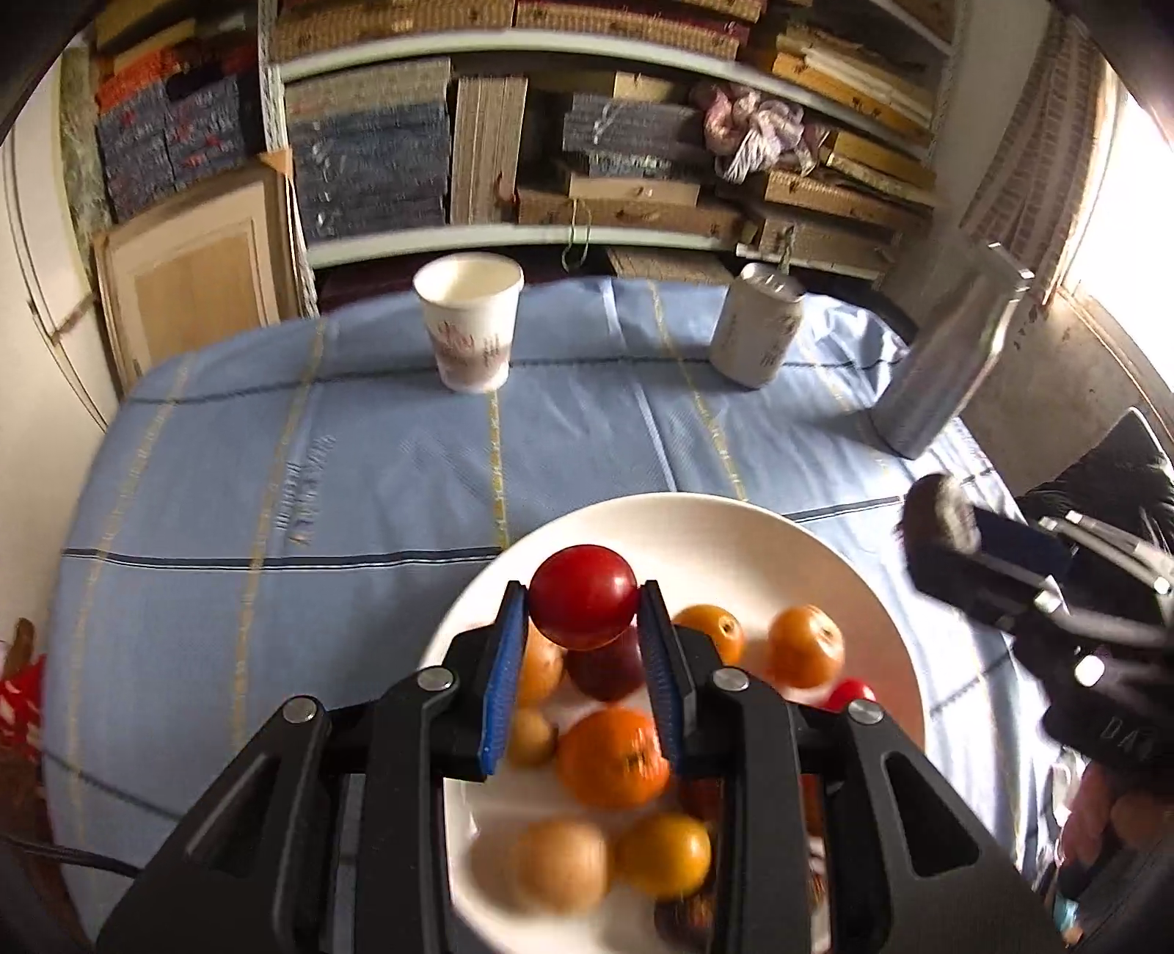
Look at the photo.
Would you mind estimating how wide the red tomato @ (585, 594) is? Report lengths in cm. Edge to edge, the red tomato @ (585, 594) spans 2.8 cm.
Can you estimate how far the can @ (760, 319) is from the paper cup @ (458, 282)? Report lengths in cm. The can @ (760, 319) lies at a distance from the paper cup @ (458, 282) of about 22.4 cm.
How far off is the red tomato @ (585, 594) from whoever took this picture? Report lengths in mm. From the lens, the red tomato @ (585, 594) is about 111 mm away.
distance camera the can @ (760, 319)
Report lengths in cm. The depth of the can @ (760, 319) is 30.9 cm.
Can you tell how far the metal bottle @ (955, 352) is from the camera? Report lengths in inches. Looking through the camera, the metal bottle @ (955, 352) is about 10.1 in away.
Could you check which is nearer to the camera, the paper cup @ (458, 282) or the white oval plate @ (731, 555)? Out of the paper cup @ (458, 282) and the white oval plate @ (731, 555), closest to the camera is the white oval plate.
